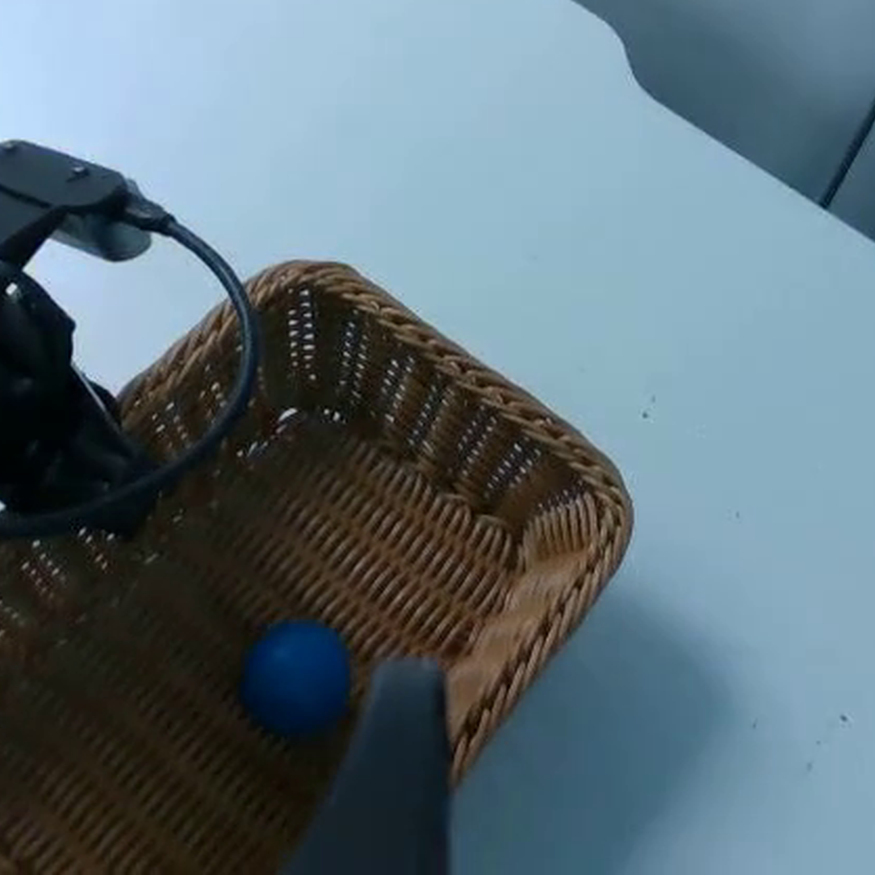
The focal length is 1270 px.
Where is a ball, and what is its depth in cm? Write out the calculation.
Pixel: (298, 675)
Edge pixels: (297, 620), (297, 735)
Apparent size = 735 - 620 = 115 px
Physical size ~ 4.4 cm
Depth = focal length * physical size / apparent size = 1270 * 4.4 / 115 = 48.6 cm
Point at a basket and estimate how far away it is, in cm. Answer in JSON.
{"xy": [539, 440], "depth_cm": 52.7}
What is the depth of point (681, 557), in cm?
57.5
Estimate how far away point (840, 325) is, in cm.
64.5
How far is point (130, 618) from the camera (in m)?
0.539
